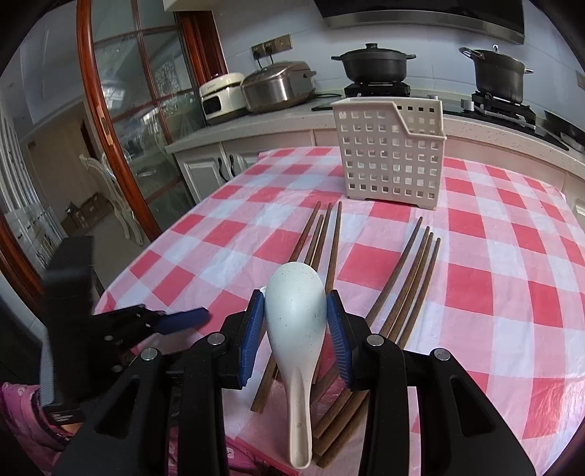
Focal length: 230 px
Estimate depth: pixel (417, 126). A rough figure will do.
Depth: 11 inches.
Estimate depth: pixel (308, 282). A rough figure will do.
Depth: 5 inches.
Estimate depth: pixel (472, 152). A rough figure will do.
Depth: 14 inches.
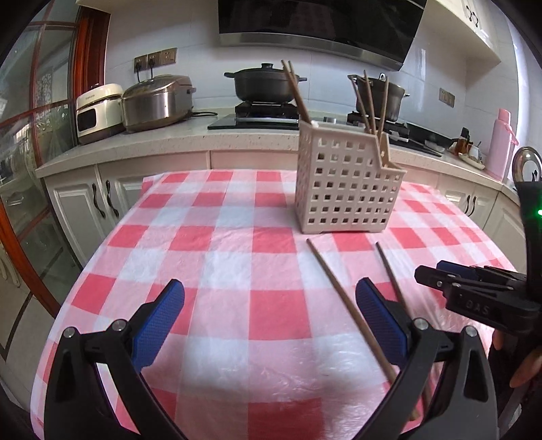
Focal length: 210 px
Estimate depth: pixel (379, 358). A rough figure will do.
Depth: 5 inches.
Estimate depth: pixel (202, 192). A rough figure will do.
Depth: 16 inches.
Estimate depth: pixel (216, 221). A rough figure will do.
Depth: 12 inches.
